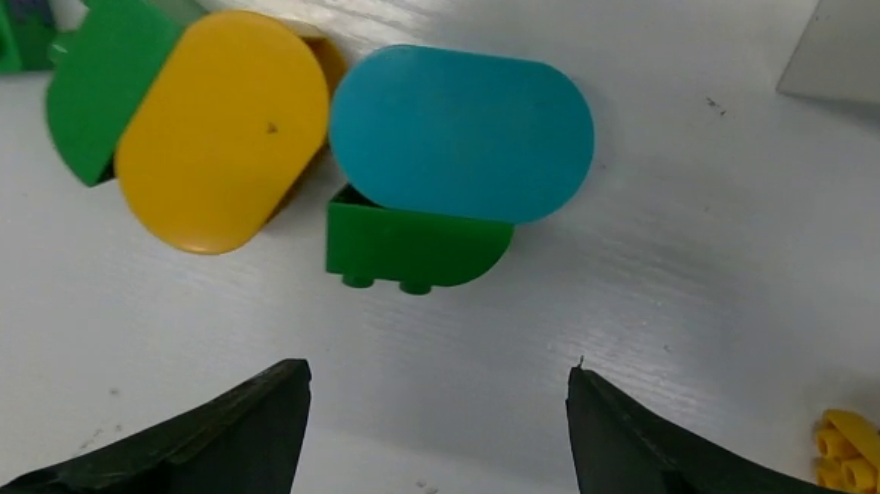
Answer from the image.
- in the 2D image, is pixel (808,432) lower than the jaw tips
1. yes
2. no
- 1
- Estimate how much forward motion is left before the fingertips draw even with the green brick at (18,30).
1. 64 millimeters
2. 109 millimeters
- 1
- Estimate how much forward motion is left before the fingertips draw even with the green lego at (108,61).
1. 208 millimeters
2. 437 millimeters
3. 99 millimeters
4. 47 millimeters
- 4
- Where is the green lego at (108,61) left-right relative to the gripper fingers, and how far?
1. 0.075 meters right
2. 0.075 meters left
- 2
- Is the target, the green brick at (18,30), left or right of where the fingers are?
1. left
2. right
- 1
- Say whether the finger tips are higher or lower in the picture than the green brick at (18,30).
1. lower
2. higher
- 1
